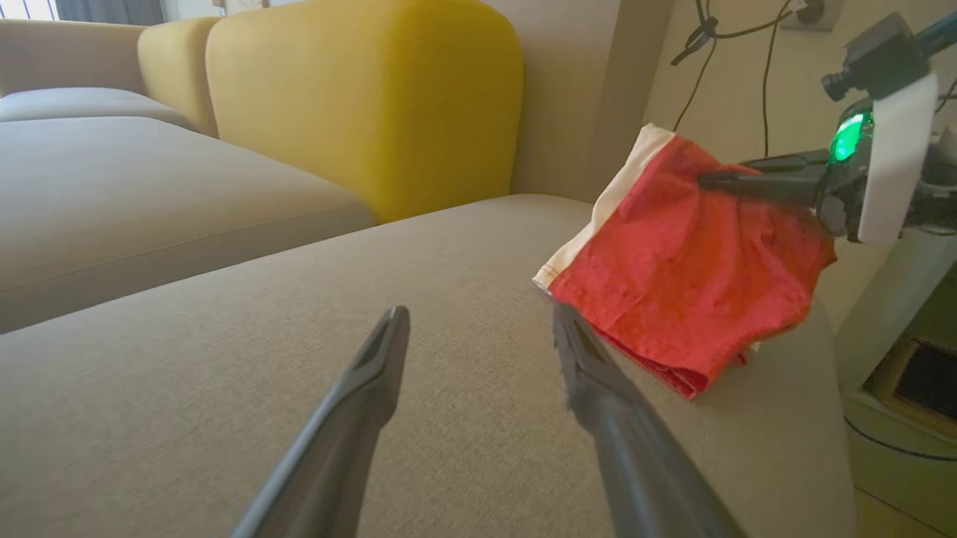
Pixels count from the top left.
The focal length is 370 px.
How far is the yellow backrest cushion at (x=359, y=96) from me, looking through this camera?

64.5 cm

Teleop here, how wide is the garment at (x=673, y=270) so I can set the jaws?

13.5 cm

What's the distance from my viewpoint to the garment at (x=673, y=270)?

26.3 cm

